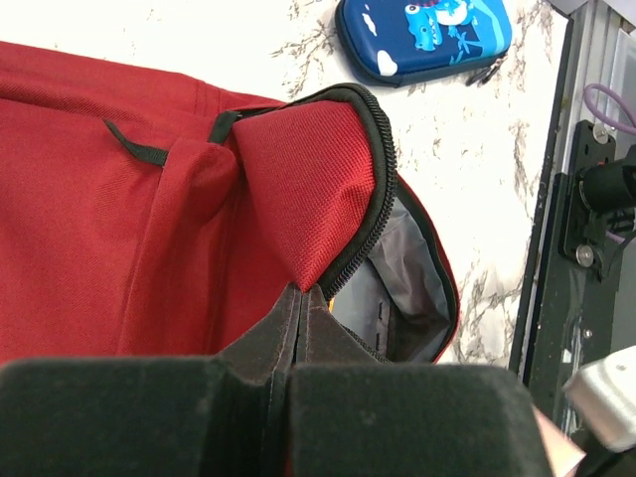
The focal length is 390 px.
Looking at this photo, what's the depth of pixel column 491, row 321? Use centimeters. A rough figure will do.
43 centimeters
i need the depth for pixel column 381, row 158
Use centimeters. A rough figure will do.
14 centimeters
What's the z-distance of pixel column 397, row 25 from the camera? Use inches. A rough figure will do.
15 inches
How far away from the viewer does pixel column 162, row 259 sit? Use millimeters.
238 millimeters
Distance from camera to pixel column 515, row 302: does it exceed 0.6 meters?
no
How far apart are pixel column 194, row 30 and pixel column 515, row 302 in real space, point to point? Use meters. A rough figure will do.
0.44 meters
